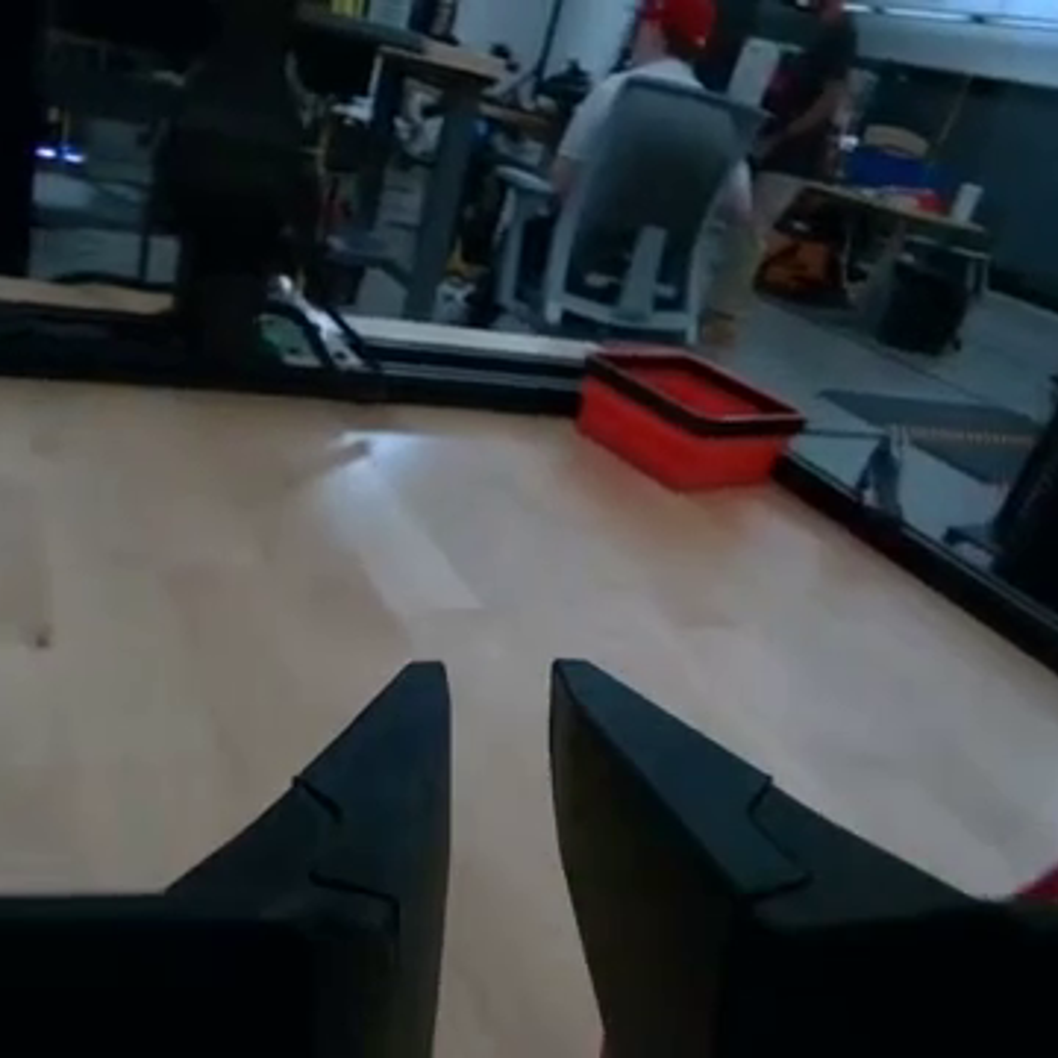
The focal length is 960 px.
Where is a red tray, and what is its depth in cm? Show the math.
Pixel: (677, 415)
Edge pixels: (585, 373), (772, 466)
Span in the image = √((772 - 585)² + (466 - 373)²) = 209 px
True span ≈ 13.5 cm
Depth = focal length · true span / span in the image = 960 · 13.5 / 209 = 62.0 cm
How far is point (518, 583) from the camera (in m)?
0.44
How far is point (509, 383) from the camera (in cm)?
64.2
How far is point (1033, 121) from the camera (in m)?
4.70
